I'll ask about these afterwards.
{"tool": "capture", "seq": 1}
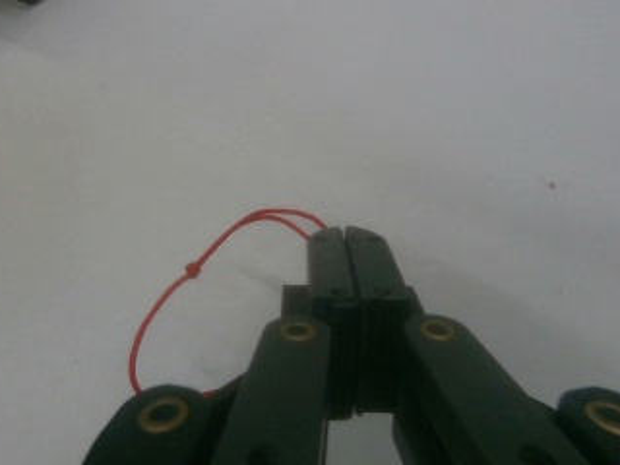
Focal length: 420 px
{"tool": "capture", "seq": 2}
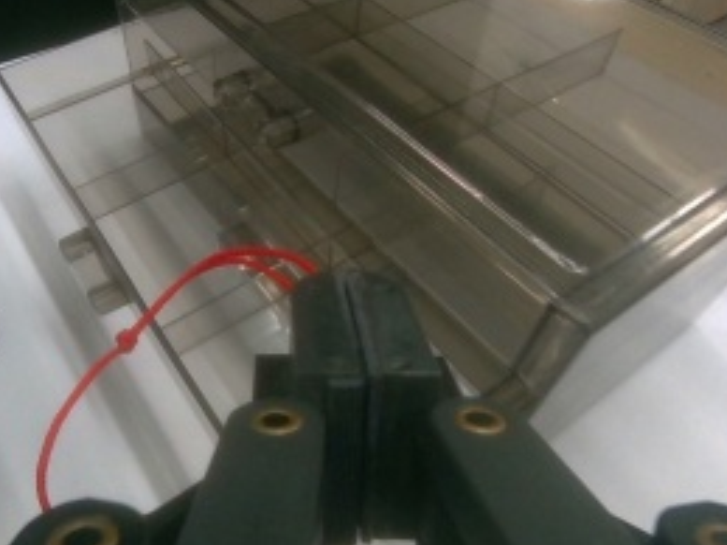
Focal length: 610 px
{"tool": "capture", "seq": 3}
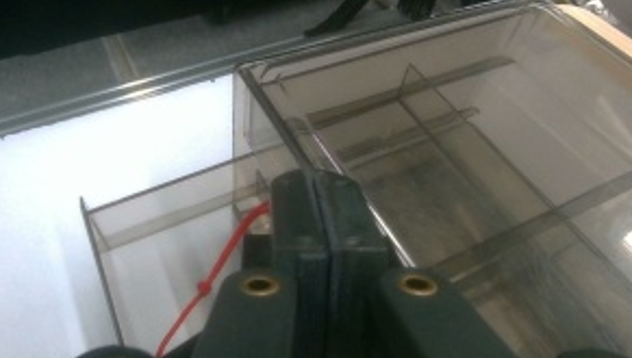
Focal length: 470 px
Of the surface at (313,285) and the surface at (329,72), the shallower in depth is the surface at (313,285).
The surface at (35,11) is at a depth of 1030mm.
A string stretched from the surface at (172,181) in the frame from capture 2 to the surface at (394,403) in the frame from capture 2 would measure 233mm.
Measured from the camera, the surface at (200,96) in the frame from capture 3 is 286mm away.
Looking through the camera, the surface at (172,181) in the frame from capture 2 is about 284mm away.
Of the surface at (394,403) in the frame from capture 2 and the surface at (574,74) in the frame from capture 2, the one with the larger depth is the surface at (574,74) in the frame from capture 2.
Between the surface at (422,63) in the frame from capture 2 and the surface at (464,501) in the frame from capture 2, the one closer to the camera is the surface at (464,501) in the frame from capture 2.
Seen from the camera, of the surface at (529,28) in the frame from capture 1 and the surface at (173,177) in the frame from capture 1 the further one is the surface at (529,28) in the frame from capture 1.
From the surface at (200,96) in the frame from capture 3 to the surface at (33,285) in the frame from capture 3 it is 142mm.
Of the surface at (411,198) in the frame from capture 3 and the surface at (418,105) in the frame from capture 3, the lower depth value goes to the surface at (418,105) in the frame from capture 3.
